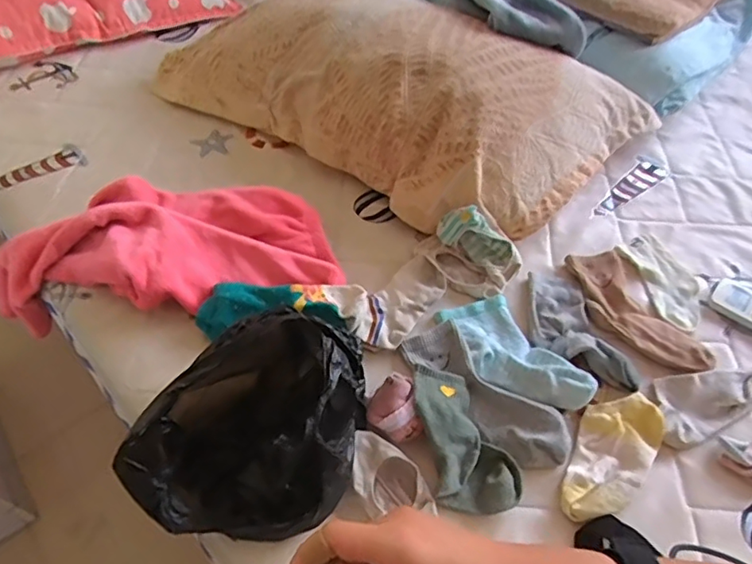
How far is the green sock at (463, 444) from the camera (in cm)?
59.0
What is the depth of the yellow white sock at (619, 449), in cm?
59.2
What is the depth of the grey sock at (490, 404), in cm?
62.5
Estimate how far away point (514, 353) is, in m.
0.634
